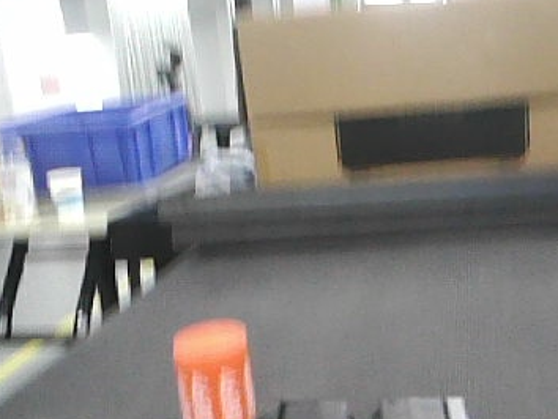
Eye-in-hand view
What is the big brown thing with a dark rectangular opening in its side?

a cardboard box

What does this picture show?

A blurry view of a dark grey work surface with an orange cylindrical container in front, a cardboard box at the back and a blue crate in the background.

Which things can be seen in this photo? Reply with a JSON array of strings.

["orange cylindrical container", "cardboard box", "blue crate", "white container", "dark grey tabletop"]

Estimate the camera's range to the orange cylinder at pixel (x=213, y=396).

About 45.7 centimeters from the camera.

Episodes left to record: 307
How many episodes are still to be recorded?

There are 307 episodes left to record.

